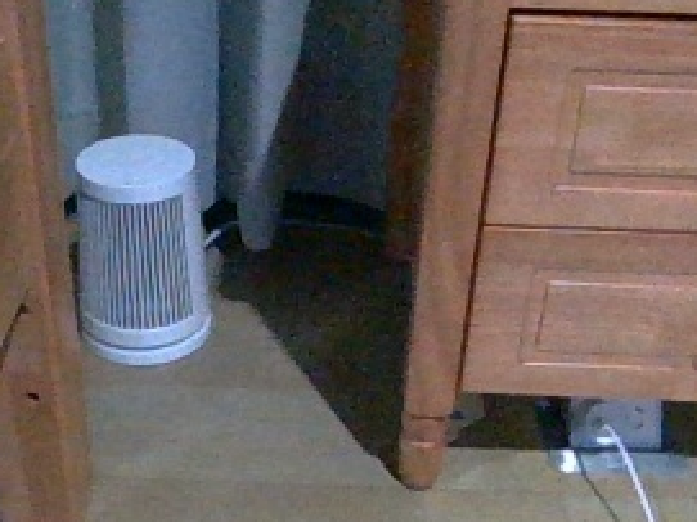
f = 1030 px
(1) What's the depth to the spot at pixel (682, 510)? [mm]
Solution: approximately 833 mm
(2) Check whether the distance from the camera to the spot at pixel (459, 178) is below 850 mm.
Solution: yes
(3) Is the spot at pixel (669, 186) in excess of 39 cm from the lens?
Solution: yes
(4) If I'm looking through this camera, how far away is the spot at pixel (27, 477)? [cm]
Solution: approximately 73.3 cm
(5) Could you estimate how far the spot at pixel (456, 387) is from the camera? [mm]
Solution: approximately 776 mm
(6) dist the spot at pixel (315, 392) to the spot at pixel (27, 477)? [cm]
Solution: approximately 29.7 cm
